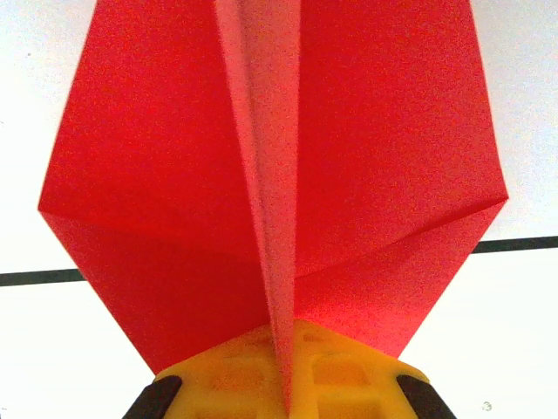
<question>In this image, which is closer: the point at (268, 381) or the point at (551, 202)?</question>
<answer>The point at (268, 381).</answer>
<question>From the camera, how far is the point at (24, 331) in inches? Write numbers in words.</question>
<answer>Four inches.</answer>
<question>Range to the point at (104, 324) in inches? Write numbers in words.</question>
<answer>Four inches.</answer>
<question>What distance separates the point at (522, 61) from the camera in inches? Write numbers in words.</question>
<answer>Four inches.</answer>
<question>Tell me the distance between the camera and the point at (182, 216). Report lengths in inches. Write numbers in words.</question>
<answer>Four inches.</answer>
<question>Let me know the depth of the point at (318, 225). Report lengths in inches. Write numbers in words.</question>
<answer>Four inches.</answer>
